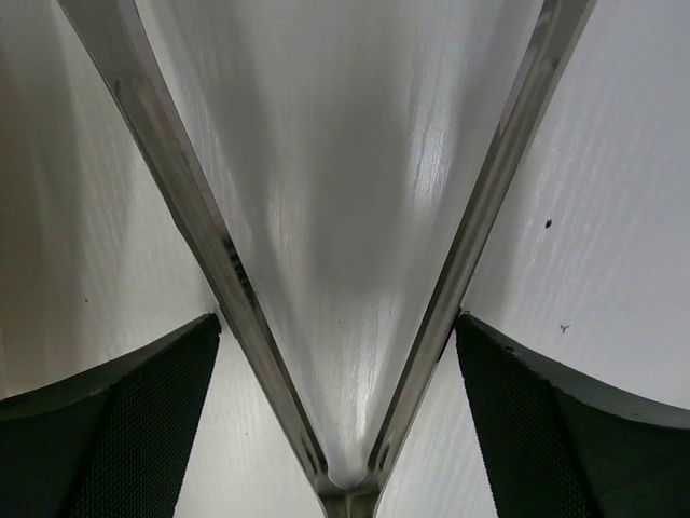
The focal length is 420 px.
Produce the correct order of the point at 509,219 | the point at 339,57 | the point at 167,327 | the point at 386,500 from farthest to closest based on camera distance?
the point at 386,500 → the point at 167,327 → the point at 509,219 → the point at 339,57

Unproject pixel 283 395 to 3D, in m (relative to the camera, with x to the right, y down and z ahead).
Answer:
(-0.024, 0.052, 0.165)

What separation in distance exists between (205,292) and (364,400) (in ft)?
0.245

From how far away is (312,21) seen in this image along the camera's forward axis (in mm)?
103

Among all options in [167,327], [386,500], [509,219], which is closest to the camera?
[509,219]

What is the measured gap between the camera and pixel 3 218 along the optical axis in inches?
5.06

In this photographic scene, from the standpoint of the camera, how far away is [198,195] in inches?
4.92

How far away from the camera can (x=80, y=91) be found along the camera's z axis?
11.0cm

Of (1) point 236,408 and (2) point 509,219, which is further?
(1) point 236,408

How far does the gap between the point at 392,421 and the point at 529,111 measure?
125 mm

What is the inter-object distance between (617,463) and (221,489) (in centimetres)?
18.2

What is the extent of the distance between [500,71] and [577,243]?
2.35 inches

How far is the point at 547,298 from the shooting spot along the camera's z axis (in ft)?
0.468

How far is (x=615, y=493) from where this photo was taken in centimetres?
6.3

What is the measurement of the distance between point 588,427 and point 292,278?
9.3cm

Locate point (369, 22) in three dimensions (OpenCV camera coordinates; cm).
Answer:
(0.6, -5.9, 10.3)

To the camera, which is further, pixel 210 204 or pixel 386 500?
pixel 386 500

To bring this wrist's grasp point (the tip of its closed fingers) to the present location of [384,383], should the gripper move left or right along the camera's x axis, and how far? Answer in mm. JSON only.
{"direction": "right", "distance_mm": 19}

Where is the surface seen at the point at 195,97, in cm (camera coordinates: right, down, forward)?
(-4.0, -4.4, 11.1)

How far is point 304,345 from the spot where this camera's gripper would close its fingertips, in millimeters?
15

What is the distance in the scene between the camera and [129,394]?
8.8 cm

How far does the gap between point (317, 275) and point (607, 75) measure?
98 mm

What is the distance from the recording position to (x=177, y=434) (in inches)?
4.42

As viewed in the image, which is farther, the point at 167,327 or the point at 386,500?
the point at 386,500

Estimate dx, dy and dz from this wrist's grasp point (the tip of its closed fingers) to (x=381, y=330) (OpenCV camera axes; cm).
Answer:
(1.7, 0.4, 0.1)

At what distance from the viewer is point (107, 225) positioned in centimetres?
13.0

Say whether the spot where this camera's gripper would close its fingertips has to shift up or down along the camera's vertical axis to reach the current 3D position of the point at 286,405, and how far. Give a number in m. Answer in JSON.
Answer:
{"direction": "down", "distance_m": 0.036}
